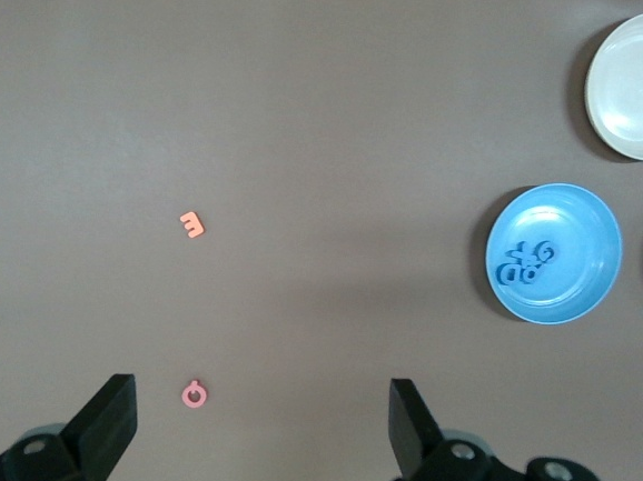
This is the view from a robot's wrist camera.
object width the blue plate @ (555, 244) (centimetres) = 19.2
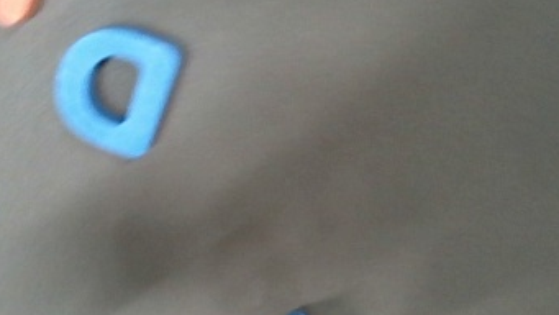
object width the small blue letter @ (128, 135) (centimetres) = 2.9
